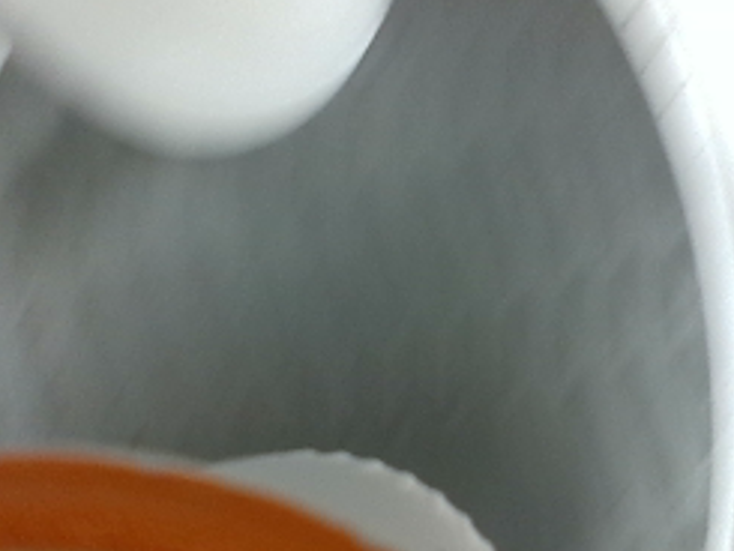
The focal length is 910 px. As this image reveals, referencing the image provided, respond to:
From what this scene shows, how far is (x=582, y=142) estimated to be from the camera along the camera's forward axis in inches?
6.41

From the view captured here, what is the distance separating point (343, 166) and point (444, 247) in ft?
0.076

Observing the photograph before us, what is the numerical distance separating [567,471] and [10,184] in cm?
10.9

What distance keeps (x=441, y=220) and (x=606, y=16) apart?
0.047m

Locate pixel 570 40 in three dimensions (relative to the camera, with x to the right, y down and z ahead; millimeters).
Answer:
(37, -42, 165)

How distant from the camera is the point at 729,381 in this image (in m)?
0.154

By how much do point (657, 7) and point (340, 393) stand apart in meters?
0.090

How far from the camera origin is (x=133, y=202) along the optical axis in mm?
164

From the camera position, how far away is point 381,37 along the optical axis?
0.167m

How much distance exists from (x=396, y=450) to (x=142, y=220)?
60 millimetres

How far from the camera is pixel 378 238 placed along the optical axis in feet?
0.532

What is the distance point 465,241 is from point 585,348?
0.028 meters

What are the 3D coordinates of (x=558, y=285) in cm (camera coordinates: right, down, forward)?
(3.4, 0.2, 16.0)

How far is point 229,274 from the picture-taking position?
0.162 m

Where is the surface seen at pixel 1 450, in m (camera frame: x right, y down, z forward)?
(-0.061, 0.029, 0.157)

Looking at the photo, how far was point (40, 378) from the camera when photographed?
0.161 m

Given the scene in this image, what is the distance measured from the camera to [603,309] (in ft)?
0.523

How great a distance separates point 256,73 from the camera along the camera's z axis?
0.520 ft
